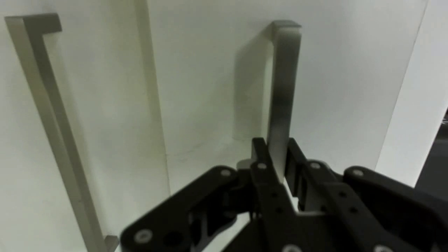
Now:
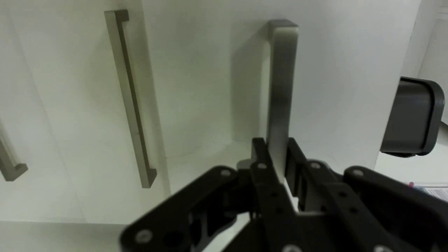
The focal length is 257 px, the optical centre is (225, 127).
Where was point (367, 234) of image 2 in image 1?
on the gripper
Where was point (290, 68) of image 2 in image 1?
moved
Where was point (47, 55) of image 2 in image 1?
out of view
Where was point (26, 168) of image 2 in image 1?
out of view
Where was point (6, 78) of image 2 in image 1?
out of view
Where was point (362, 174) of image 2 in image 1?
on the gripper
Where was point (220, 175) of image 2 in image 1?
on the gripper
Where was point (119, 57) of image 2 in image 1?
[43, 88]
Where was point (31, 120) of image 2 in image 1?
out of view
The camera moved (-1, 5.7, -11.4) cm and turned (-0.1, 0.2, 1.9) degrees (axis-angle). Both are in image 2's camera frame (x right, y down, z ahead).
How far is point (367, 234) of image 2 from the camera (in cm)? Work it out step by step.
Match in image 1: it moves with the camera, so can't triangulate
Depth by eye: about 7.5 cm
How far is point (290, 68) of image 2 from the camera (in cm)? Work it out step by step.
Match in image 1: it moved, so can't triangulate
Depth by eye: about 14.0 cm
